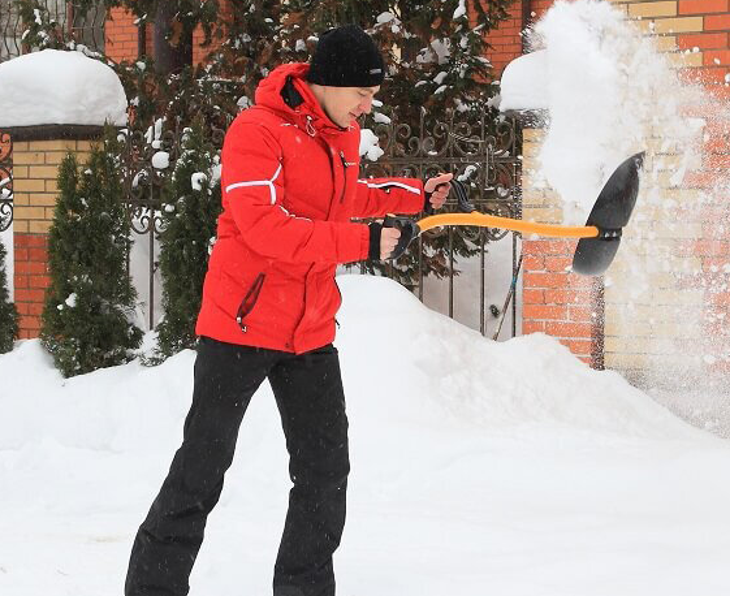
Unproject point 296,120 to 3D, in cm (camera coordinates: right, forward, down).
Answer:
(-19, 410, -50)

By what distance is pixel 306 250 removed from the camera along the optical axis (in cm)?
391

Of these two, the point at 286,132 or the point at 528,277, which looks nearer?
the point at 286,132

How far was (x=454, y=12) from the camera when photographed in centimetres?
1012

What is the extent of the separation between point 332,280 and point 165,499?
79 centimetres

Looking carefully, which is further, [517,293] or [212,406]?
[517,293]

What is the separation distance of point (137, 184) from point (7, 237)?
3161 millimetres

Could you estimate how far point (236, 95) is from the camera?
397 inches

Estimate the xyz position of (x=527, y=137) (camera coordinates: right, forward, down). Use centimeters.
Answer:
(84, 753, -83)

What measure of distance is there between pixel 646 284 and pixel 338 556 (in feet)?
8.49

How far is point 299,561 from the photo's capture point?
169 inches

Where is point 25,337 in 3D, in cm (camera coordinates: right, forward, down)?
(-213, 920, 25)

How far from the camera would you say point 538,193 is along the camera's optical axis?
7.49 metres

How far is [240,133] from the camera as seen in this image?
13.1 ft

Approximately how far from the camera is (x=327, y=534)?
4289 mm

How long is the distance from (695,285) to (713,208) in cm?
37

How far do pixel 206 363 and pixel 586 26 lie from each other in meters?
3.85

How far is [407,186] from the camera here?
4.63 metres

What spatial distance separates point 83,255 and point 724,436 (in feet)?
12.0

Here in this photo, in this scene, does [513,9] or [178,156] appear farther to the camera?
[513,9]

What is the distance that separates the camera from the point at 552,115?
7.44m

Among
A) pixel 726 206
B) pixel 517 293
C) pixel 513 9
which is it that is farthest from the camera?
pixel 513 9

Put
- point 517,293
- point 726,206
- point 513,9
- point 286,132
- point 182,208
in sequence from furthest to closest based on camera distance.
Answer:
point 513,9, point 517,293, point 182,208, point 726,206, point 286,132
